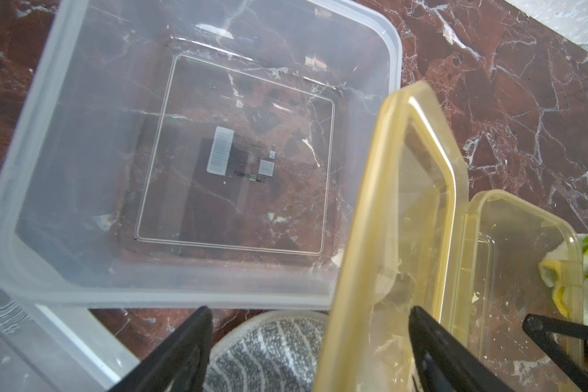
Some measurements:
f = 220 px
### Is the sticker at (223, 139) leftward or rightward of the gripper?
Left

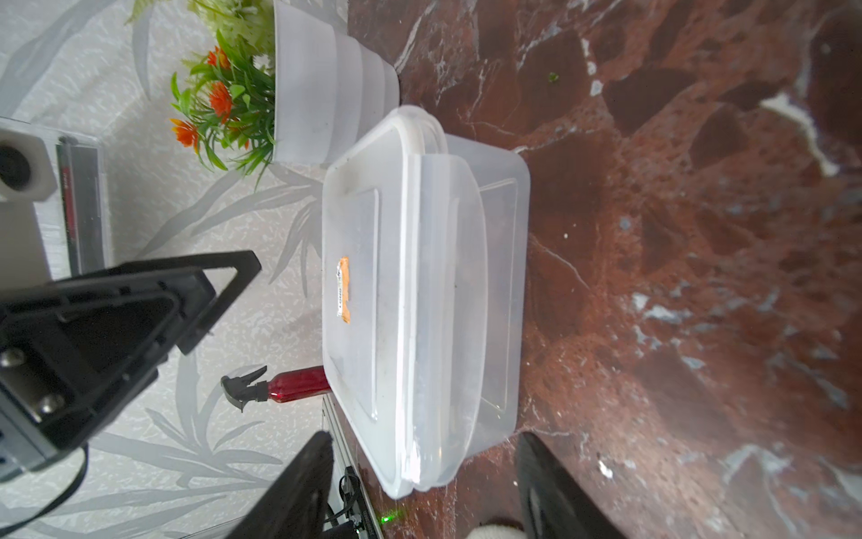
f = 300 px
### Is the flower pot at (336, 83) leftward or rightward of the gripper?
Left

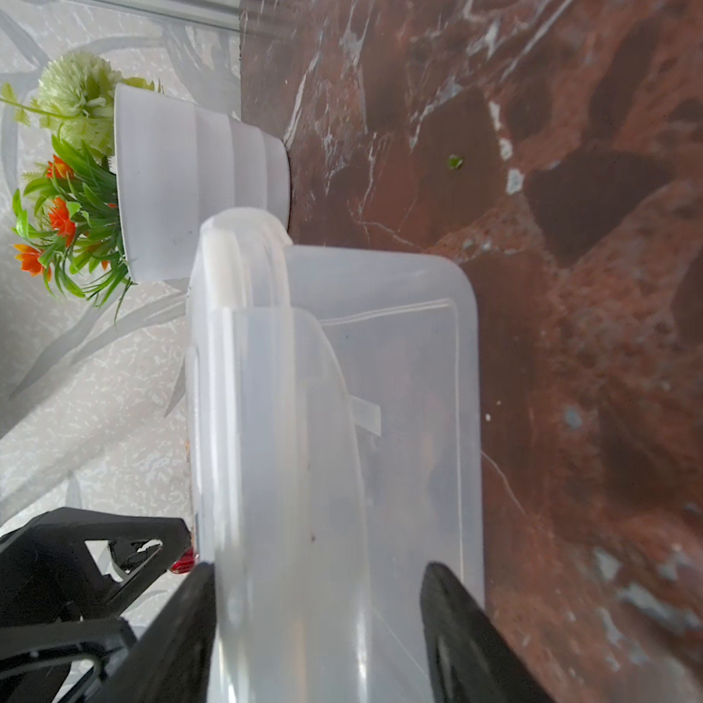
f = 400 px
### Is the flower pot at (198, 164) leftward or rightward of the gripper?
Left

